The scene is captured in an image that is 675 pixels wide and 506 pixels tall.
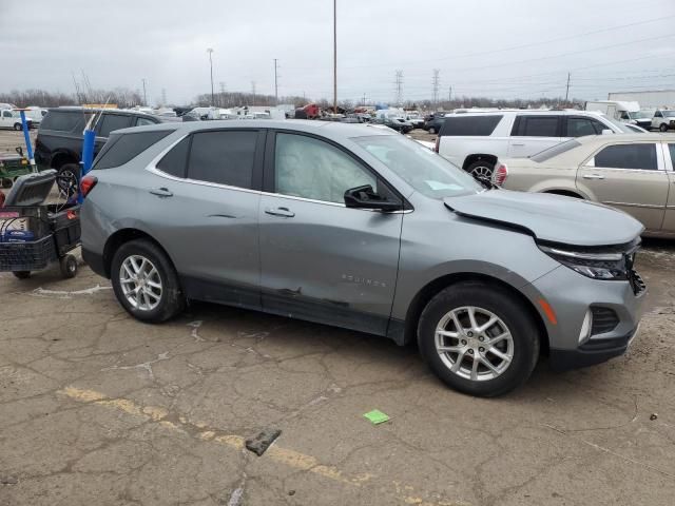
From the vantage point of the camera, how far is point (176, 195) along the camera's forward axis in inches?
178

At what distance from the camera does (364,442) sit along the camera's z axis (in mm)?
3102

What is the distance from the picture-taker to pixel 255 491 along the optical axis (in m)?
2.71

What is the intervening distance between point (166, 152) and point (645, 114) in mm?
47296

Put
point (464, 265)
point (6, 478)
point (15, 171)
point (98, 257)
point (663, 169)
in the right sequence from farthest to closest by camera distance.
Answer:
point (15, 171), point (663, 169), point (98, 257), point (464, 265), point (6, 478)

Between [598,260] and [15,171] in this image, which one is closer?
[598,260]

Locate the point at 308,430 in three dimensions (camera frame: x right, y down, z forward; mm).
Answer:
(-169, 1036, 3215)

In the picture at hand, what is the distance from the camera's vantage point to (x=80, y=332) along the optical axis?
470 cm

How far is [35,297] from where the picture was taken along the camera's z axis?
565 centimetres

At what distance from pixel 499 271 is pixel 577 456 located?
3.59 feet

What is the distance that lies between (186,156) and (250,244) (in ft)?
3.47

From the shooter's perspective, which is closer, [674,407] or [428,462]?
[428,462]

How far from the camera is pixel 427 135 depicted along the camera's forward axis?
41.8 metres

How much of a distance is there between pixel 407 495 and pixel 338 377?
1291 mm

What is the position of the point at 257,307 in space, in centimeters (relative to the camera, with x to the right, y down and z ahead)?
(-62, 42, 431)

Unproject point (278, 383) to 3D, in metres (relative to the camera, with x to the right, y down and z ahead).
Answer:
(-0.40, 0.89, 3.78)

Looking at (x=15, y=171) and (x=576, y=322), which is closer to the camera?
(x=576, y=322)

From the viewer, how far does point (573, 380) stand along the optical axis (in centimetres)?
384

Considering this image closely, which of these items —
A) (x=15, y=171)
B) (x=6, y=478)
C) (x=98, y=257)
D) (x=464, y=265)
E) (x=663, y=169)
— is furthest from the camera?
(x=15, y=171)

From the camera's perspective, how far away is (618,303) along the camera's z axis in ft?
10.7

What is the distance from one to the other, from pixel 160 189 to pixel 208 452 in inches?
94.4

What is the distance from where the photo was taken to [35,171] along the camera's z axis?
10148 millimetres

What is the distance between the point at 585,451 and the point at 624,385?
38.3 inches
